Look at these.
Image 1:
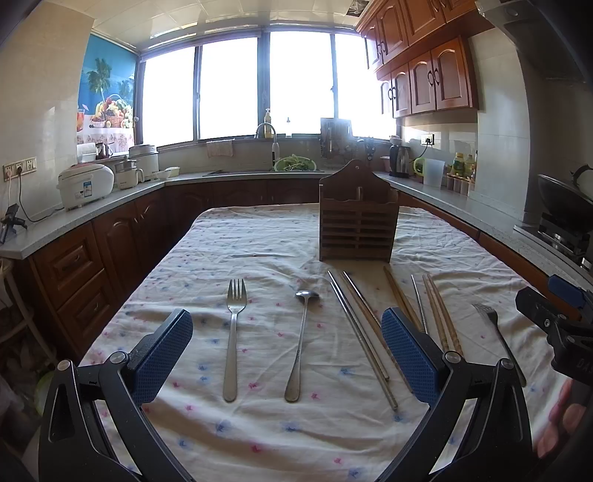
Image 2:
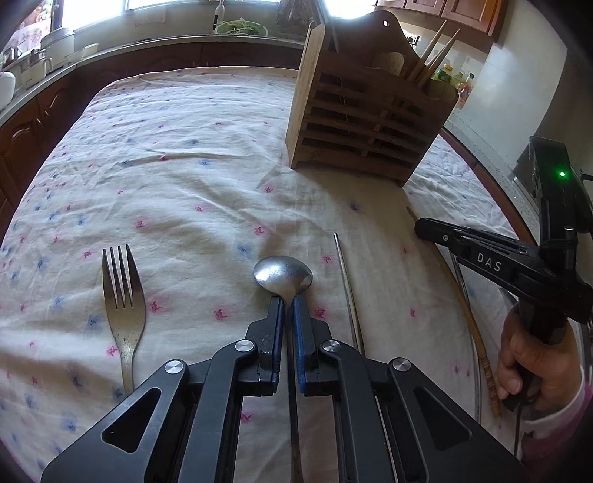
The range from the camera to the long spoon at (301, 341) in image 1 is 24 cm.
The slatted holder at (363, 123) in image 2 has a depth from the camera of 17 cm.
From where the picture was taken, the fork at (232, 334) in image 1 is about 25 cm away.
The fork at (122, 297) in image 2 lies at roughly 11 cm from the camera.
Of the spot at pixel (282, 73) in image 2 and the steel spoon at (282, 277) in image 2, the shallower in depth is the steel spoon at (282, 277) in image 2.
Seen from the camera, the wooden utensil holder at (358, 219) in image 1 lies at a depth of 39 cm.
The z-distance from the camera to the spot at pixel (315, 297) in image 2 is 14 cm.
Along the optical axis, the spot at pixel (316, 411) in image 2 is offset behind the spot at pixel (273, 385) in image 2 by 3 cm.
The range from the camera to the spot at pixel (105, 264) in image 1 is 81 cm.
